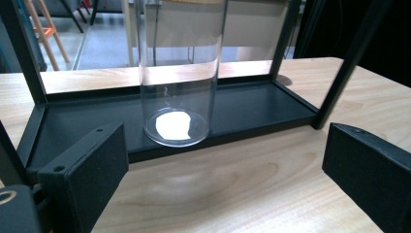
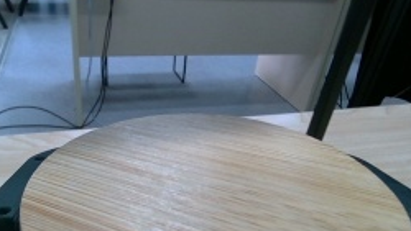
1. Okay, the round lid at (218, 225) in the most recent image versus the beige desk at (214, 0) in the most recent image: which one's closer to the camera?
the round lid
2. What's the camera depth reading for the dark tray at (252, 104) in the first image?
around 0.25 m
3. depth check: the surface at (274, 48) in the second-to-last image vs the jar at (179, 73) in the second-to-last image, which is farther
the surface at (274, 48) in the second-to-last image
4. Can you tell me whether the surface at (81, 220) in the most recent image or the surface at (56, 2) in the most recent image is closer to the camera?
the surface at (81, 220) in the most recent image
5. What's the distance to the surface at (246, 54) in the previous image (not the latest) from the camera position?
around 2.10 m
